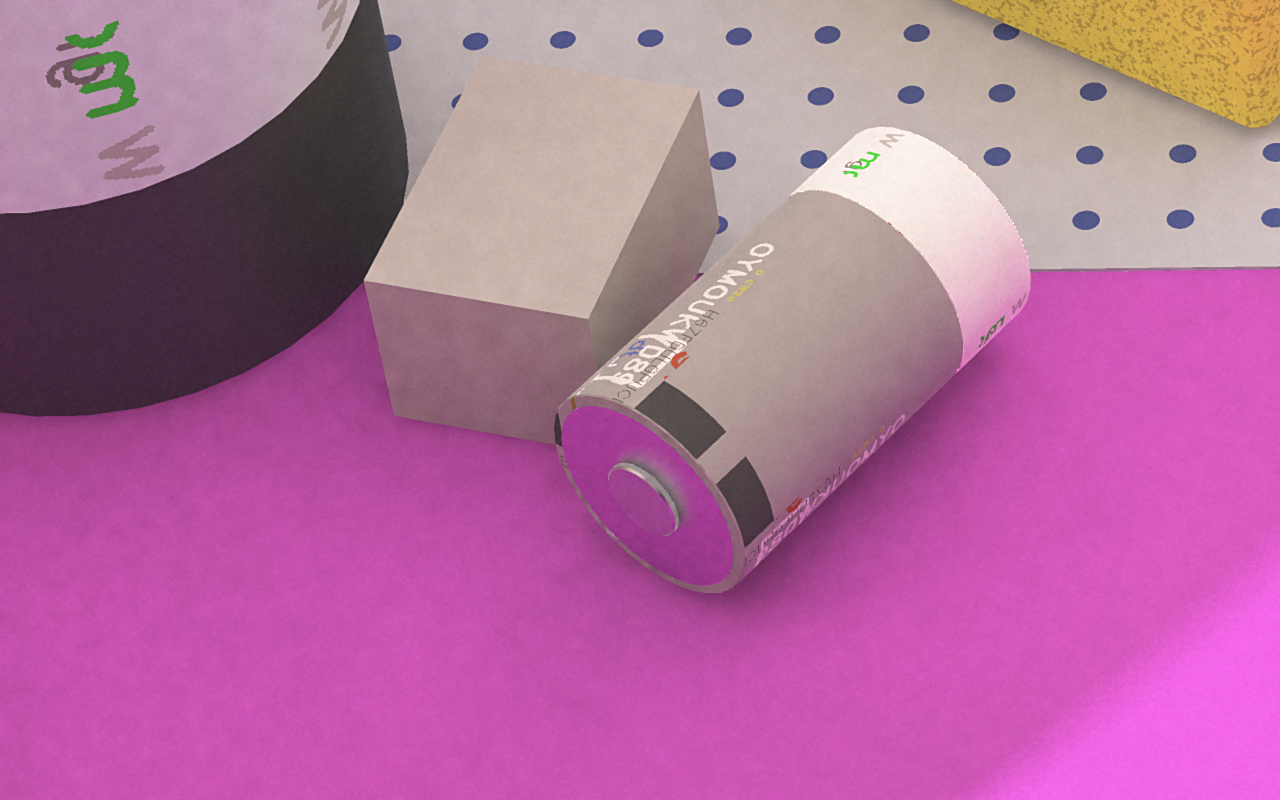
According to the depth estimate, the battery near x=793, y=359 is 64 cm from the camera.
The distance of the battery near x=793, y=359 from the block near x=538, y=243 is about 4 cm.
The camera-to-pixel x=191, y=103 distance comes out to 66 cm.
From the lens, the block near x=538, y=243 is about 66 cm away.
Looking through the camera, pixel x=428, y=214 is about 67 cm away.
